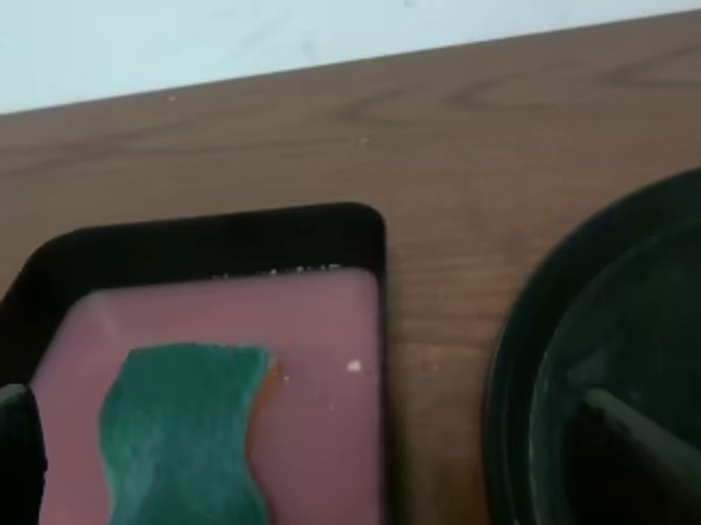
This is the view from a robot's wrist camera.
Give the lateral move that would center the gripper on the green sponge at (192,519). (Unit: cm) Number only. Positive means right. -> -3.7
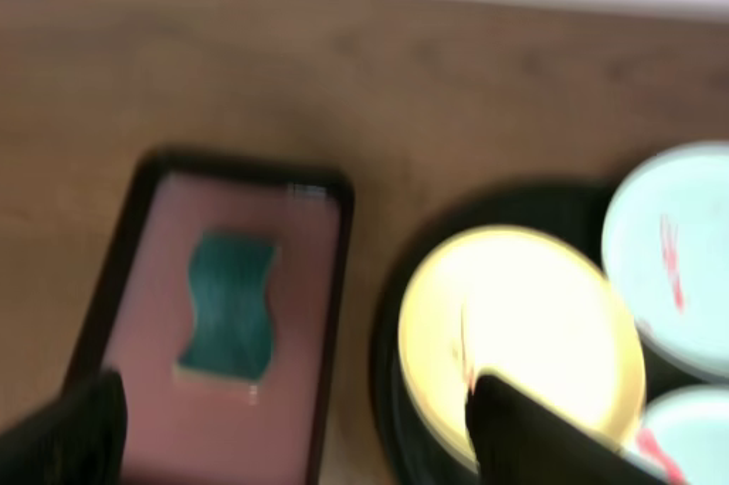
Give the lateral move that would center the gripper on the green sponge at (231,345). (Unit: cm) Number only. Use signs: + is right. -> -4.8
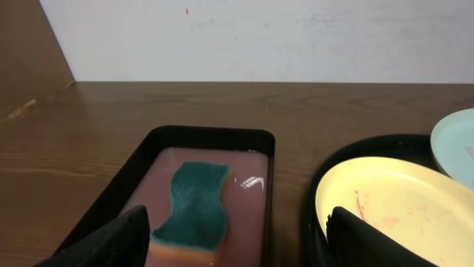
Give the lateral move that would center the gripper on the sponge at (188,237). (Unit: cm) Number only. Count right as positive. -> -4.7
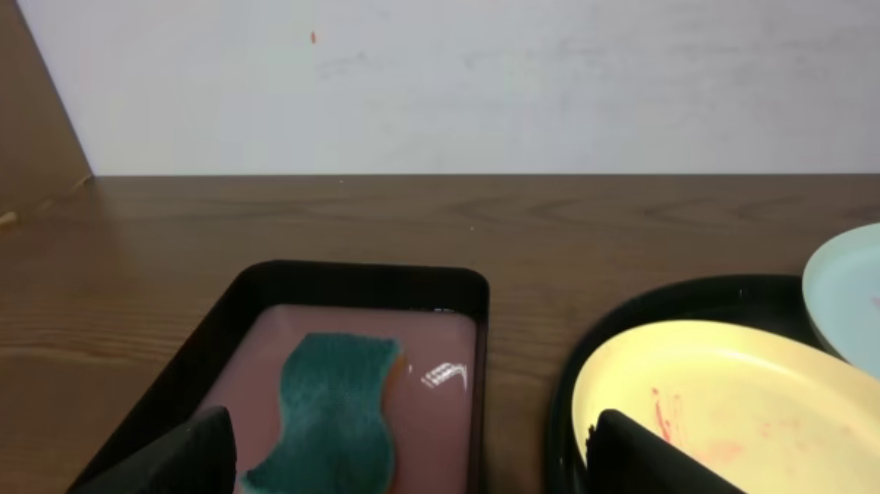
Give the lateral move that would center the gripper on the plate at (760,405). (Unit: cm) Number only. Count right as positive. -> +20.4
